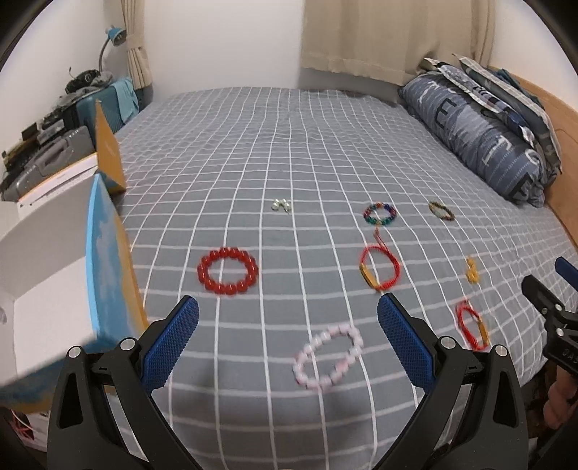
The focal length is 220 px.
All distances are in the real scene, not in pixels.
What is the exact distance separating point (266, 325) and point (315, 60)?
1.10m

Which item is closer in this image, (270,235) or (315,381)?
(315,381)

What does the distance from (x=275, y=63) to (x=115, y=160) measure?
965mm

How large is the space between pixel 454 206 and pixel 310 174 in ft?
1.16

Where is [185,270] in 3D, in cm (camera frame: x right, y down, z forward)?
(-13.0, 4.2, 26.0)

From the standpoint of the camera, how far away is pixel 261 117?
29.74 inches

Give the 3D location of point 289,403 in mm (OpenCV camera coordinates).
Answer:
(2, 154, 166)

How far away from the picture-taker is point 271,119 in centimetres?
74.2

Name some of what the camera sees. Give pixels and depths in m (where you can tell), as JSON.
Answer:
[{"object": "checked bed", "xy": [289, 144], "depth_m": 0.578}, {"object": "pink bracelet", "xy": [328, 358]}]

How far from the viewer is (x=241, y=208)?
35.3cm

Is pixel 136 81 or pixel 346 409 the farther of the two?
pixel 136 81

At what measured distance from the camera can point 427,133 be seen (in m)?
0.82

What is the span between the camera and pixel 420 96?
0.79 meters

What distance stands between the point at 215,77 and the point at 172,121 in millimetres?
419

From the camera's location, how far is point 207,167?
46.0 cm

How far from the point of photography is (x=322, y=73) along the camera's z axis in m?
0.93

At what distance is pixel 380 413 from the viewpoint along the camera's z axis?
15.1 centimetres
